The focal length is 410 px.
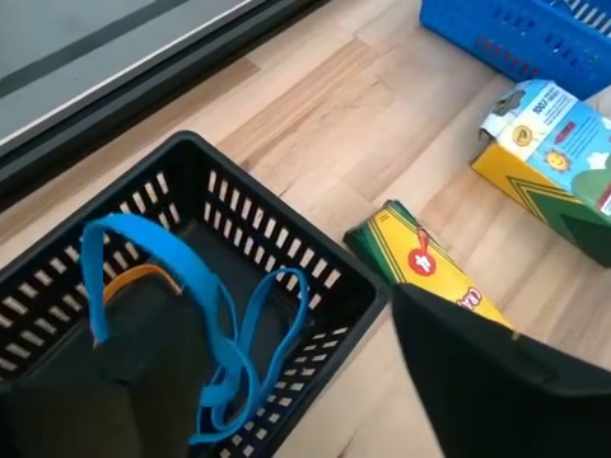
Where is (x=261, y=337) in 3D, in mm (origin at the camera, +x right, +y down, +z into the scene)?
(-21, 52, 195)

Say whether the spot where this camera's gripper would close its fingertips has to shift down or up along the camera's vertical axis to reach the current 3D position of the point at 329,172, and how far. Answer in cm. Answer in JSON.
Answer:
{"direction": "up", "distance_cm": 5.4}

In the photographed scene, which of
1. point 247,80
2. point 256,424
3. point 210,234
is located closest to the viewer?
point 256,424

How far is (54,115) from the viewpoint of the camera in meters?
0.210

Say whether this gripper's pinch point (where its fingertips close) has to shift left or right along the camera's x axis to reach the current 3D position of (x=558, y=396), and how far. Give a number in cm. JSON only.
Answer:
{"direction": "right", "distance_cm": 3.3}

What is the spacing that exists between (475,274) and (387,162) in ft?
0.270

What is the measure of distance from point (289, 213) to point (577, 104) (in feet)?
0.697

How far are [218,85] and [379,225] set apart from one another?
0.457 ft

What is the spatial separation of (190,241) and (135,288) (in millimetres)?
36

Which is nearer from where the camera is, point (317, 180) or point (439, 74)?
point (317, 180)

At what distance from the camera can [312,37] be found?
29.8 cm

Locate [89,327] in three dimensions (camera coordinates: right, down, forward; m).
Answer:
(-0.099, 0.045, 0.181)

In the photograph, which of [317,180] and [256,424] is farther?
[317,180]

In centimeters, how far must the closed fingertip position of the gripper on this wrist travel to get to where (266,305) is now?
9.6

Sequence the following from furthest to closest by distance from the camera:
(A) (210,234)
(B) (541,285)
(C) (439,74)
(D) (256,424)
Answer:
(C) (439,74) > (B) (541,285) > (A) (210,234) > (D) (256,424)

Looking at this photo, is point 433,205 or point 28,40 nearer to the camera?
point 433,205

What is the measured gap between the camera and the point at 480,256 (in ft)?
0.786

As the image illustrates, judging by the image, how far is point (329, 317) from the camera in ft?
0.614

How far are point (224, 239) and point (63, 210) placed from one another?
0.089 meters

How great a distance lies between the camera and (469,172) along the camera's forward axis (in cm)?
26.6

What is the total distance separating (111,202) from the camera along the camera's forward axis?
0.523 feet

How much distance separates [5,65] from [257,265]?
1500 millimetres

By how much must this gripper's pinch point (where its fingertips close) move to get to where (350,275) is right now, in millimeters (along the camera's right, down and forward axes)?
(17, -2, 56)

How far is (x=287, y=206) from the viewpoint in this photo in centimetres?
16.9

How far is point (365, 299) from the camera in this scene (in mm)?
163

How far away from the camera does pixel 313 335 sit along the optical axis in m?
0.193

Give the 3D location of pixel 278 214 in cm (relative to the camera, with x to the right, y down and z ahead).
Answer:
(-1.2, -0.6, 17.0)
